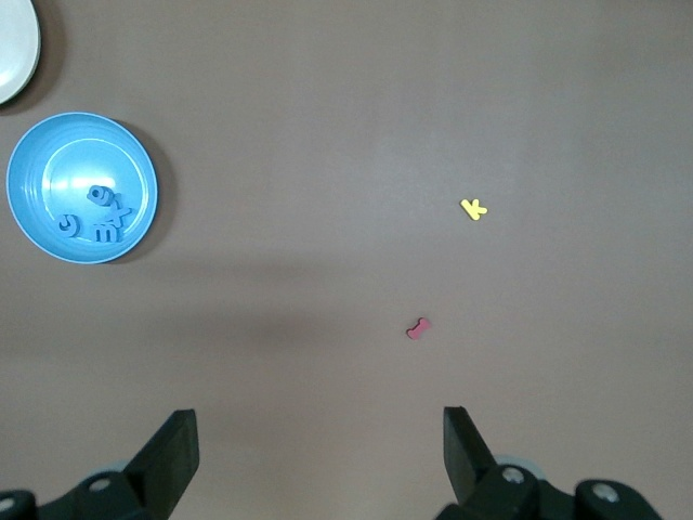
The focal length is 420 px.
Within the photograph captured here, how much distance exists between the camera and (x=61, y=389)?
602mm

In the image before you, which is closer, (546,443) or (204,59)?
(204,59)

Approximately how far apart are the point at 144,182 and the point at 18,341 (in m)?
0.298

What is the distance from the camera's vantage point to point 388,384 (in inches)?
23.79

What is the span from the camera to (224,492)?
2.033 ft

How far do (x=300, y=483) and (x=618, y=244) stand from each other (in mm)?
576

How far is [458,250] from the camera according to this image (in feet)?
1.921

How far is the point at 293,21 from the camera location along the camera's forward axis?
0.554 metres

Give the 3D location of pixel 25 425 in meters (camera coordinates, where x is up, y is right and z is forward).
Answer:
(-0.239, -0.473, 0.607)

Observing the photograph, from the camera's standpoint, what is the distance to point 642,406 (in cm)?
61.0

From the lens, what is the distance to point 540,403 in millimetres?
609

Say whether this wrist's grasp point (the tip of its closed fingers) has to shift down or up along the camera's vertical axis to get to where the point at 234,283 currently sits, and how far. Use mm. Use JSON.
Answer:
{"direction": "up", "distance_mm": 29}

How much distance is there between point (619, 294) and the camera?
593mm

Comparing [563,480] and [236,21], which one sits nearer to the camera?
[236,21]

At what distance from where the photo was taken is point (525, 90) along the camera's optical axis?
0.565 metres

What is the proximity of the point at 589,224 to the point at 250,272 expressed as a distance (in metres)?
0.479

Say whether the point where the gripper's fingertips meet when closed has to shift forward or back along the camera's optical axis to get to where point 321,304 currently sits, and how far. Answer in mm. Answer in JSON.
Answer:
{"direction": "forward", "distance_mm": 428}

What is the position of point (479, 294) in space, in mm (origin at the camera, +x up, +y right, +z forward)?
(-46, 184, 592)

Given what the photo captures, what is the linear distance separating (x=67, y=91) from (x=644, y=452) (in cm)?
97.0

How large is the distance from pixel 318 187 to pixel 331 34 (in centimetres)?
20.4

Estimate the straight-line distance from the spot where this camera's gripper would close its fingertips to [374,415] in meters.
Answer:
0.477

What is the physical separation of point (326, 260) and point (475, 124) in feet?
0.908

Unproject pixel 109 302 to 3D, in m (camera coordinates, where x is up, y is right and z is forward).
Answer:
(-0.058, -0.338, 0.590)

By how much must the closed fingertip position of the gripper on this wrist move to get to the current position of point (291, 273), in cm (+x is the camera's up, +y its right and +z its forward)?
(4.3, -6.9, 42.4)
